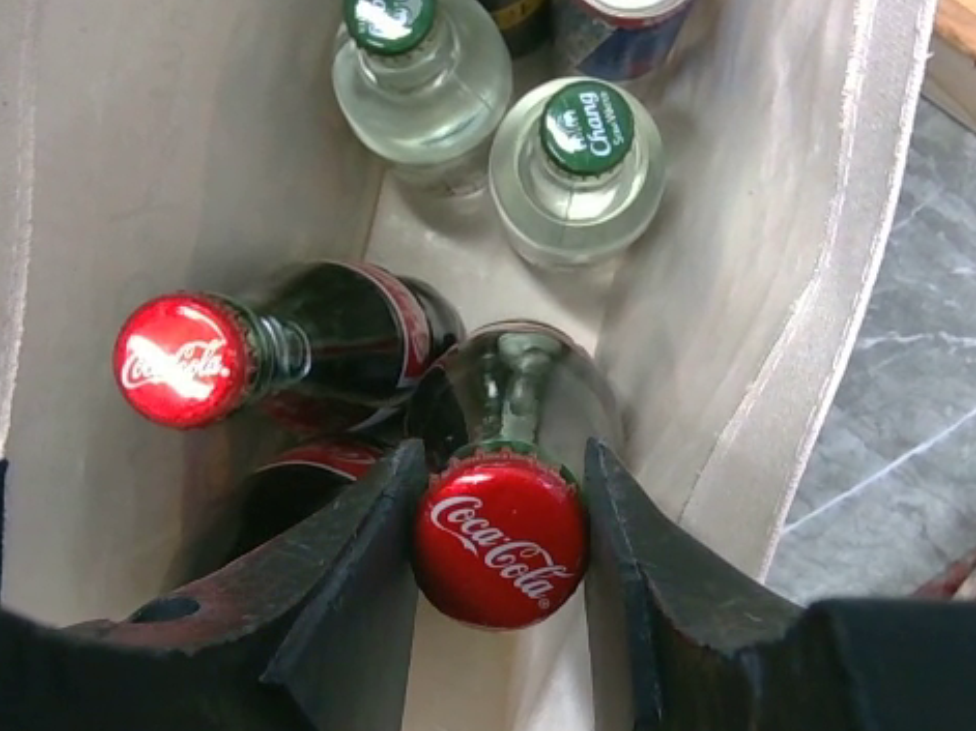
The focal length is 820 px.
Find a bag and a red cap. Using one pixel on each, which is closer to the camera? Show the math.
Bag: at (131, 135), depth ~ 20.1 cm
Red cap: at (500, 529), depth ~ 12.0 cm
Comparison: 12.0 < 20.1
Closer: red cap
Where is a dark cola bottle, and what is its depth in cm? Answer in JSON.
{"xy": [334, 344], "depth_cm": 22.0}
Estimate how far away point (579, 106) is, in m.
0.231
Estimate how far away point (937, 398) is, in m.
0.402
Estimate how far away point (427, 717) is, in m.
0.237
